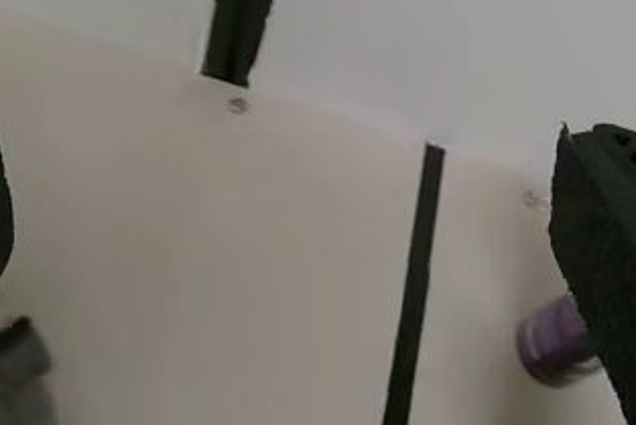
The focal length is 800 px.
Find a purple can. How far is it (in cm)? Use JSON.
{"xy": [557, 344], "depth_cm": 54.7}
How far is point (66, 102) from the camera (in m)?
0.62
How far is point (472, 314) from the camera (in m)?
0.61
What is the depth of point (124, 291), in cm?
54.9
